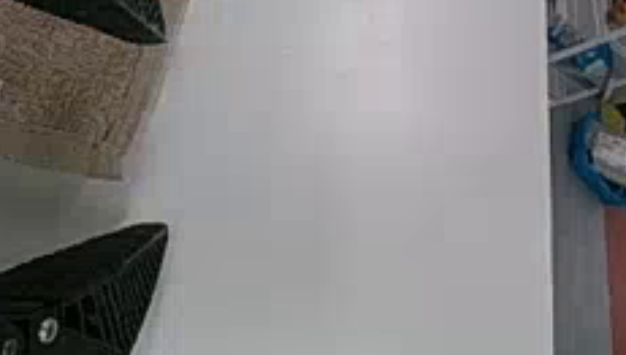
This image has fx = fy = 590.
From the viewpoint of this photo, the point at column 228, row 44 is 24.4 cm away.
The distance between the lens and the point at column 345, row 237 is 25.9 cm.
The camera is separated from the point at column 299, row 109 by 25.8 cm.
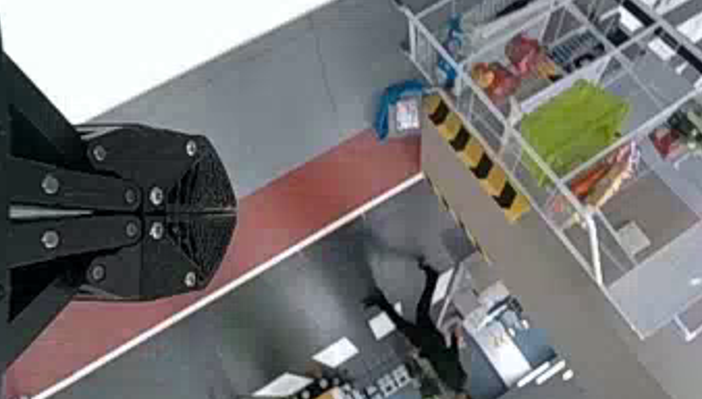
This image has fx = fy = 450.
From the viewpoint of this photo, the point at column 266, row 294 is 351.9 cm away.
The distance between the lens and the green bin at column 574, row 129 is 144.6 cm.
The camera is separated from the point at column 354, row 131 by 231.1 cm.
